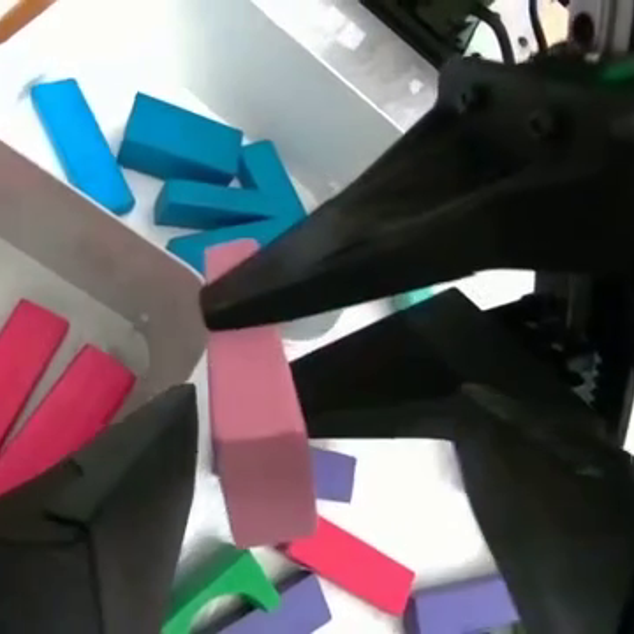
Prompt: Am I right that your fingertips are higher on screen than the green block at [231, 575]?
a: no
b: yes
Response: b

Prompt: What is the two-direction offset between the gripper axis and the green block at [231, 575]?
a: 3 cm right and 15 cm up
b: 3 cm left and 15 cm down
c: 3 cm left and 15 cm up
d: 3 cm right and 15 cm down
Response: b

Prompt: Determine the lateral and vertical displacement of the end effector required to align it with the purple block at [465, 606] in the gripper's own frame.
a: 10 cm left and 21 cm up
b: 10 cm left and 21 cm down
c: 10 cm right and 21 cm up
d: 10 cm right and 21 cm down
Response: d

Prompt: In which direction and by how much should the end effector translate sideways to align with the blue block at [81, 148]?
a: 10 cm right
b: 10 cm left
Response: b

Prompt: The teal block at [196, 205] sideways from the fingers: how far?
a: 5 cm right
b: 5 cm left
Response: b

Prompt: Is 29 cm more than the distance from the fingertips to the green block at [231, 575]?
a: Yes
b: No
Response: a

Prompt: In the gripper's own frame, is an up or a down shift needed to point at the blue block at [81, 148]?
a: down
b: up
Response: b

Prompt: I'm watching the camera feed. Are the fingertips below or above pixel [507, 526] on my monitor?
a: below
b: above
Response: b

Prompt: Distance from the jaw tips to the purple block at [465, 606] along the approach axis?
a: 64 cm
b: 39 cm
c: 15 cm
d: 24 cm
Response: c

